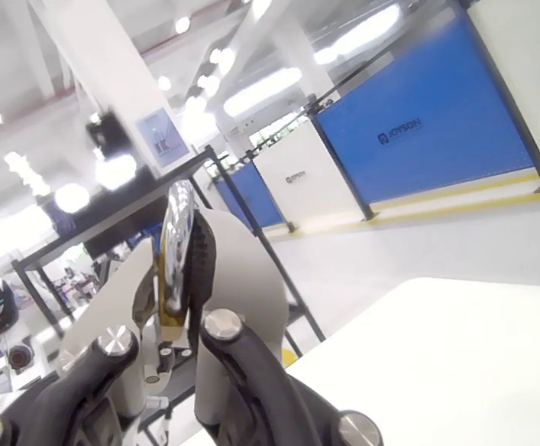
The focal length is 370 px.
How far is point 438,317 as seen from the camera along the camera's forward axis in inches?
23.41

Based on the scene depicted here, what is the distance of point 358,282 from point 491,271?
29.93 inches

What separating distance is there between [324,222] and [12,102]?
4.816m

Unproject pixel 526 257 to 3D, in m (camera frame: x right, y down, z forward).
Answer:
(1.094, 0.152, 1.809)

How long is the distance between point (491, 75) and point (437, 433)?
2362 mm

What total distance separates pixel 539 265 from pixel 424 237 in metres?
0.842

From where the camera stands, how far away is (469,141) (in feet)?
8.509

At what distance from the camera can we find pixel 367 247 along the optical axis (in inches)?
115.43

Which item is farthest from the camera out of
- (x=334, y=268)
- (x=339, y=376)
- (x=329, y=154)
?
(x=329, y=154)

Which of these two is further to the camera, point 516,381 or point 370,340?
point 370,340

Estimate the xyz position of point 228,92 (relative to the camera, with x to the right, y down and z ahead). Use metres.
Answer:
(-0.761, -2.397, 6.896)

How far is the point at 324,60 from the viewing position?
7.266 m

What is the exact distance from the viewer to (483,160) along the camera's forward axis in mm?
2610

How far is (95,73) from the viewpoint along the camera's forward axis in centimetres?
333.9

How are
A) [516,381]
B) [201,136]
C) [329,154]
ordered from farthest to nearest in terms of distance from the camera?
1. [201,136]
2. [329,154]
3. [516,381]

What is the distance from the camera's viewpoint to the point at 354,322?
70.6 centimetres

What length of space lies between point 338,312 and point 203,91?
5687 mm

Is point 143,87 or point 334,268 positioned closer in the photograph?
point 334,268

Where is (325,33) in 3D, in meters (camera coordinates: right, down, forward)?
(0.998, -3.488, 7.309)

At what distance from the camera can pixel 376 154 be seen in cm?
311.4

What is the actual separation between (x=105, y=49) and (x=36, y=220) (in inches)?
163.70

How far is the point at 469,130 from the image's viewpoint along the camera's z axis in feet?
8.369

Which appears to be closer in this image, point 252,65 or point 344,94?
point 344,94
